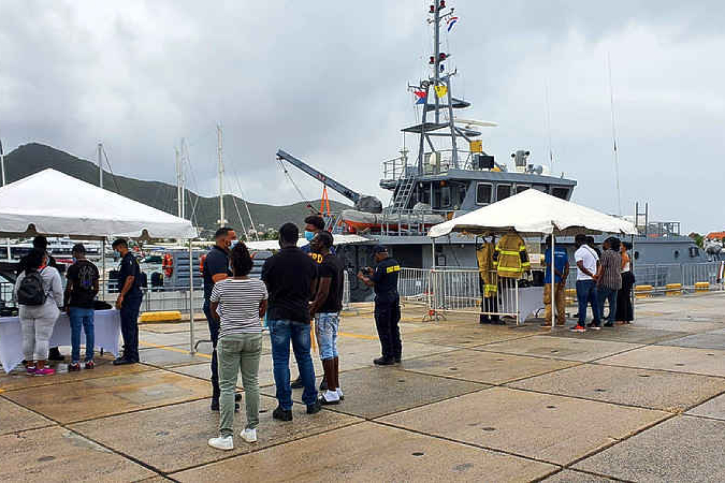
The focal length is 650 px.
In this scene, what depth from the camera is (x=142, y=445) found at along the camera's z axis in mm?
5402

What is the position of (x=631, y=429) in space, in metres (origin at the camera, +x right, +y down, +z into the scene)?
(2.28, 1.60, 5.52)

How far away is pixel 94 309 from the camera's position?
9391 mm

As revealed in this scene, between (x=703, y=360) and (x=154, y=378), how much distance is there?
23.7ft

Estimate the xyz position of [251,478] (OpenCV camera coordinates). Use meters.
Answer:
(-0.78, 1.66, 4.57)

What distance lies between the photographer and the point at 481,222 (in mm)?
12500

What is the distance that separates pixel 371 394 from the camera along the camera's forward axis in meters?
7.17

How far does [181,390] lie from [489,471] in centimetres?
423

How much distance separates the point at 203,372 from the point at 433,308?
24.0 ft

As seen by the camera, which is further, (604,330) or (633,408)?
(604,330)

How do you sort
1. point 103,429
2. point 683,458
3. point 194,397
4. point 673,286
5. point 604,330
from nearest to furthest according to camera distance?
point 683,458 < point 103,429 < point 194,397 < point 604,330 < point 673,286

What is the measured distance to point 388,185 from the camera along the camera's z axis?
2662 centimetres

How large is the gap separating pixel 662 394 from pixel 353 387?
3.32 m

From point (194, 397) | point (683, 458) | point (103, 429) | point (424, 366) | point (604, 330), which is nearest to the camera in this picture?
point (683, 458)

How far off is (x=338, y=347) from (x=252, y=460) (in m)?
5.80

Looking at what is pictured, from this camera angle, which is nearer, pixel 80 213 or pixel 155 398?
pixel 155 398

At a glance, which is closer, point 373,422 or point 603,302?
point 373,422

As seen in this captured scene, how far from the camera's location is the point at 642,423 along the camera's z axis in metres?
5.68

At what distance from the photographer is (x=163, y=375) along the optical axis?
8516mm

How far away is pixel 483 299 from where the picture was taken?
1355cm

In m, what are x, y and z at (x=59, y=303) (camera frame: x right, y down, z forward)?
(-3.99, 0.82, 8.55)

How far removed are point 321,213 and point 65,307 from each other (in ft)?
46.3

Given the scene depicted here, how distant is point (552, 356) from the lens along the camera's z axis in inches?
369
